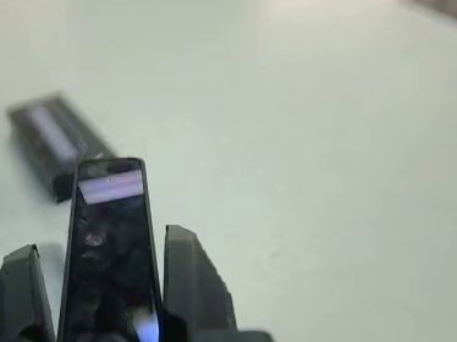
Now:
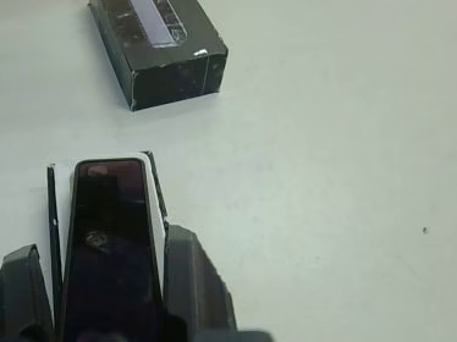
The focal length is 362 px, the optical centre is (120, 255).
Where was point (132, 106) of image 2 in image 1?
[56, 201]
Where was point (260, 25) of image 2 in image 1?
[143, 132]
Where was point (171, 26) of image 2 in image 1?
[75, 142]
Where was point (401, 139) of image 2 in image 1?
[252, 195]
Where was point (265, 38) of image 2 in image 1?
[147, 141]
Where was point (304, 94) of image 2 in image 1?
[180, 175]
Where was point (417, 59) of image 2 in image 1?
[256, 139]
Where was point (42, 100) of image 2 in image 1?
out of view
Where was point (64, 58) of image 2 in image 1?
out of view
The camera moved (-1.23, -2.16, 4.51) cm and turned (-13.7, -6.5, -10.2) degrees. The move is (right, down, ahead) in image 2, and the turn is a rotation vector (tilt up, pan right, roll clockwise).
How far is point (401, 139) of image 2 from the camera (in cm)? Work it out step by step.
Same point in image 1: (252, 195)
Lens distortion: small
Without the rotation = (252, 195) rotated by (13.7, 6.5, 10.2) degrees = (329, 127)
Parallax in x = 329 - 401 = -72 px
Pixels from centre = 329 - 120 = 209 px
Depth = (focal length * move right - pixels from centre * move ahead) / parallax = (362 * (-1.23) - 209 * 4.51) / (-72) = (-445.26 - 942.59) / (-72) = -1387.85 / (-72) = 19.3 cm
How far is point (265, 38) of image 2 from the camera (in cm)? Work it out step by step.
Same point in image 1: (147, 141)
Lens distortion: small
Without the rotation = (147, 141) rotated by (13.7, 6.5, 10.2) degrees = (225, 45)
Parallax in x = 225 - 265 = -40 px
Pixels from centre = 225 - 120 = 105 px
Depth = (focal length * move right - pixels from centre * move ahead) / parallax = (362 * (-1.23) - 105 * 4.51) / (-40) = (-445.26 - 473.55) / (-40) = -918.81 / (-40) = 23.0 cm
